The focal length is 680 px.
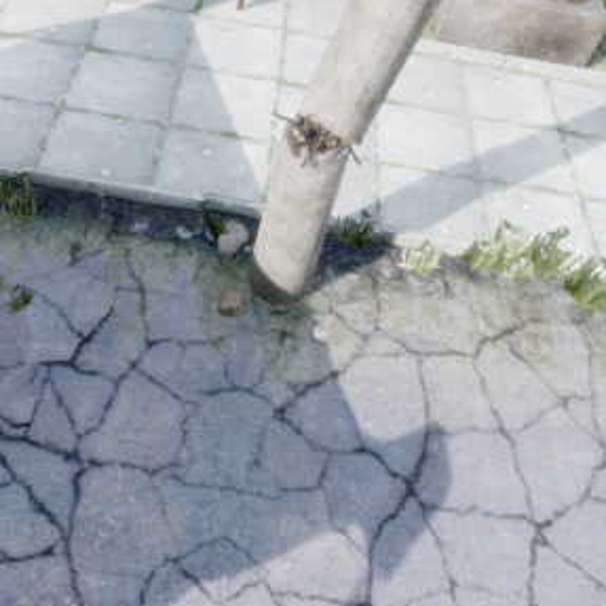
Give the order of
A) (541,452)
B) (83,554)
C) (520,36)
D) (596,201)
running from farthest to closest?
(520,36), (596,201), (541,452), (83,554)

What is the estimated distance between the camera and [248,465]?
435 cm

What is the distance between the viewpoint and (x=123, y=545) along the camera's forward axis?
12.7ft

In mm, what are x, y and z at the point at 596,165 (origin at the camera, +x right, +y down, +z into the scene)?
(2907, -1370, 7182)

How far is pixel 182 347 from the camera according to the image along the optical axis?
4.80 metres

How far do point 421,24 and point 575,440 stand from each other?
313cm

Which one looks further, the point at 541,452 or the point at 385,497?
the point at 541,452

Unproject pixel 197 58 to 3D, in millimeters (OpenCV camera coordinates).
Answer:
(-1134, -2543, 7020)

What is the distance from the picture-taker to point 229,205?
18.4 ft

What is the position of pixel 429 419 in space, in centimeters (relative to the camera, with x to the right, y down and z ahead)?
(87, 83, 487)

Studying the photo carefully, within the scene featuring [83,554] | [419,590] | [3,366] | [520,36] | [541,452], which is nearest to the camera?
[83,554]

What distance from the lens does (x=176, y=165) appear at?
5952mm

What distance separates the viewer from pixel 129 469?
163 inches

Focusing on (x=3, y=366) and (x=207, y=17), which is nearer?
(x=3, y=366)

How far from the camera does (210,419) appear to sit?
4492 mm

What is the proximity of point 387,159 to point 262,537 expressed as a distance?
3.89 m

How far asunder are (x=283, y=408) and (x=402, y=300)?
145 cm

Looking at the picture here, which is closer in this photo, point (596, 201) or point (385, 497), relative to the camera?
point (385, 497)

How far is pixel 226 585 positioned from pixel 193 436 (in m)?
0.97

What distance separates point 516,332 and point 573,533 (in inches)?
63.1

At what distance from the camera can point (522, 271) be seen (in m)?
5.85

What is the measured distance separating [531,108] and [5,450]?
633 cm

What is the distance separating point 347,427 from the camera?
4.68 metres
